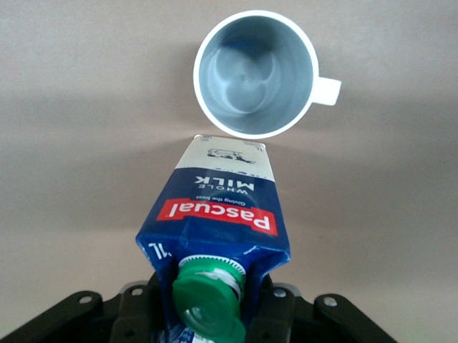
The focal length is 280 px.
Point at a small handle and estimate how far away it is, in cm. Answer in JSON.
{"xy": [326, 88], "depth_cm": 19.4}
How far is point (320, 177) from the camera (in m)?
0.312
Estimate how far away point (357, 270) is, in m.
0.358
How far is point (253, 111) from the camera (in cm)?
27.8
